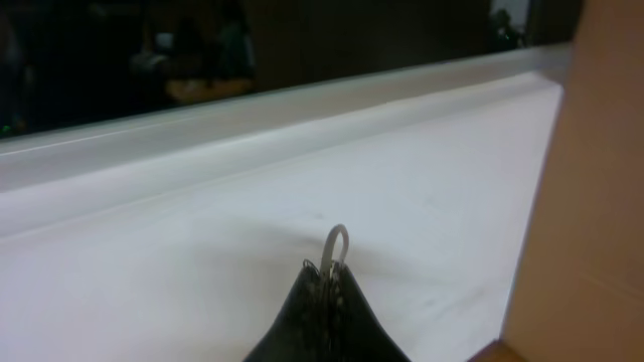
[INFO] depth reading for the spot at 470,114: 27.0 cm
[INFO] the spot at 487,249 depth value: 36.6 cm
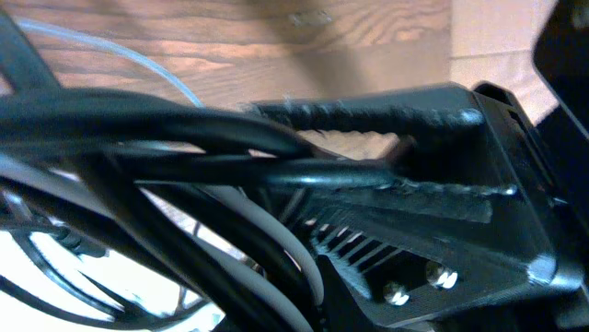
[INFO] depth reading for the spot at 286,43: 38.6 cm
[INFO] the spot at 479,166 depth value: 9.6 cm
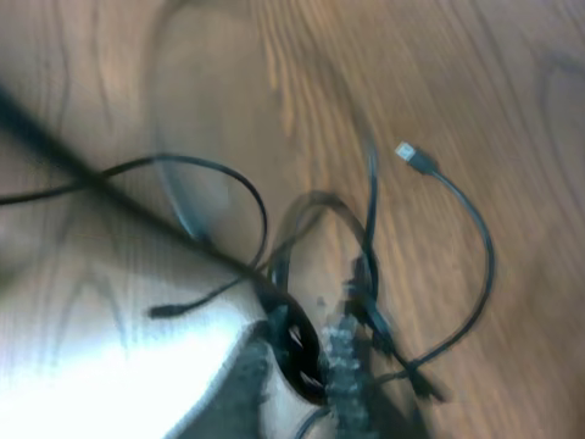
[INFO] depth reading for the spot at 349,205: 34.6 cm
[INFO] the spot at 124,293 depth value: 35.5 cm
